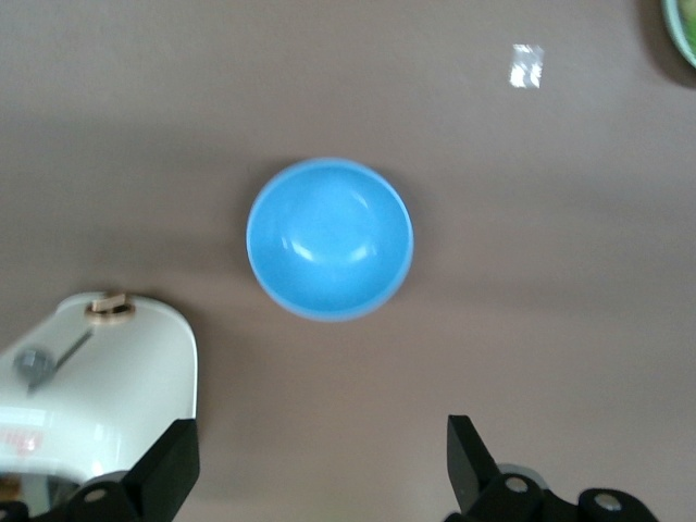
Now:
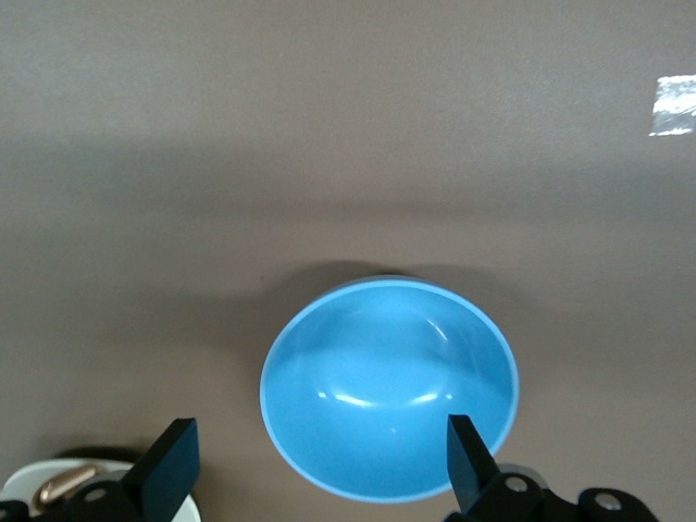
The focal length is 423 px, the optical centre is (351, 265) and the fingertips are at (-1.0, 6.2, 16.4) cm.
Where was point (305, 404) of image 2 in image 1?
[276, 250]
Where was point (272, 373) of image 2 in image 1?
[255, 226]
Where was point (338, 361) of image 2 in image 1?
[299, 223]
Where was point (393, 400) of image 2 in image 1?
[335, 255]
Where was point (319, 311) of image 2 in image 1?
[287, 182]
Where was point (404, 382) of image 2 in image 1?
[342, 241]
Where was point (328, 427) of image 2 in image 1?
[293, 273]
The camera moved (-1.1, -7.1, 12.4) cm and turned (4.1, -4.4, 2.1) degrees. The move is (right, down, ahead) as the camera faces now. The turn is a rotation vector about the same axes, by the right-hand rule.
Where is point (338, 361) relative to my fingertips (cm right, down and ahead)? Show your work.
Match in image 1: (299, 223)
Lens distortion: small
Without the rotation = (299, 223) rotated by (-4.1, 4.4, -2.1) degrees = (331, 255)
Shift in y = 255 − 361 = -106 px
Pixels from centre = 255 − 265 = -10 px
Depth = (focal length × move down − pixels from centre × move ahead) / shift = (423 × (-7.1) − (-10) × 12.4) / (-106) = (-3003.3 − (-124)) / (-106) = -2879.3 / (-106) = 27.2 cm
Right of the camera = (x − centre x) × depth / focal length = (338 − 351) × 27.2 / 423 = -0.8 cm
Down from the camera = (y − centre y) × depth / focal length = (361 − 265) × 27.2 / 423 = 6.2 cm
From the fingertips = (right, down, depth) − fingertips = (-0.8, 6.2, 27.2) − (-1.0, 6.2, 16.4) = (0.2, 0.0, 10.8) cm
Between the fingers? no
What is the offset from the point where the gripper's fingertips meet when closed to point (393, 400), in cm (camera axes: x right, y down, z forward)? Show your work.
Match in image 1: (335, 255)
Lens distortion: small
Without the rotation = (335, 255) rotated by (-4.1, 4.4, -2.1) degrees = (368, 285)
Shift in y = 285 − 400 = -115 px
Pixels from centre = 285 − 265 = 20 px
Depth = (focal length × move down − pixels from centre × move ahead) / shift = (423 × (-7.1) − 20 × 12.4) / (-115) = (-3003.3 − 248) / (-115) = -3251.3 / (-115) = 28.3 cm
Right of the camera = (x − centre x) × depth / focal length = (393 − 351) × 28.3 / 423 = 2.8 cm
Down from the camera = (y − centre y) × depth / focal length = (400 − 265) × 28.3 / 423 = 9.0 cm
From the fingertips = (right, down, depth) − fingertips = (2.8, 9.0, 28.3) − (-1.0, 6.2, 16.4) = (3.8, 2.8, 11.9) cm
Between the fingers? no
